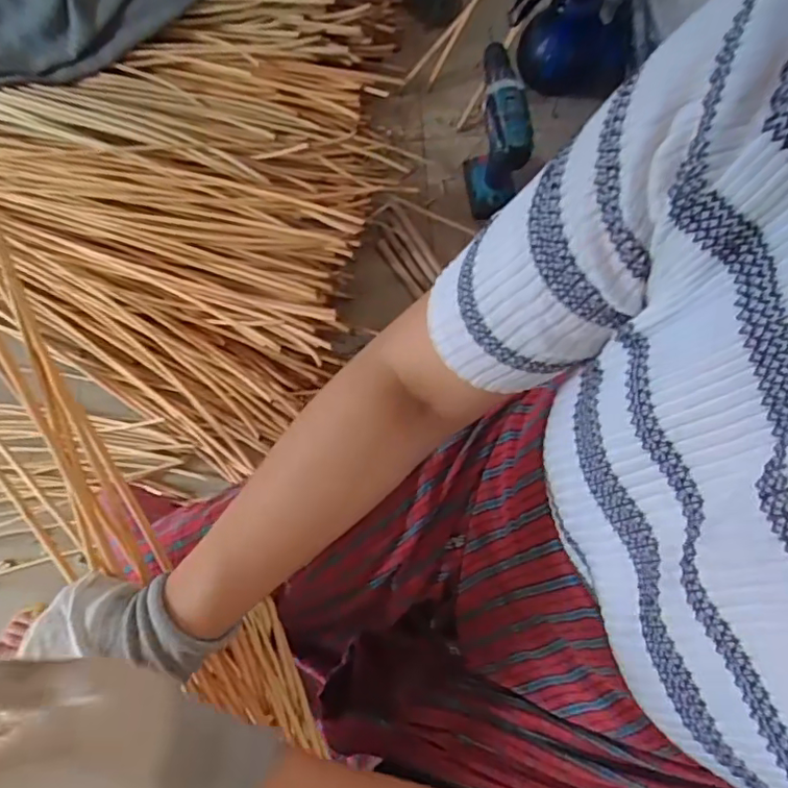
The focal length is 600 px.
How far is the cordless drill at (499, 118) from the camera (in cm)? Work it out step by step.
Edge pixels: (506, 49), (475, 219)
True span ≈ 27.0 cm
Apparent span = √((506 - 475)² + (219 - 49)²) = 173 px
Depth = focal length × true span / apparent span = 600 × 27.0 / 173 = 93.6 cm
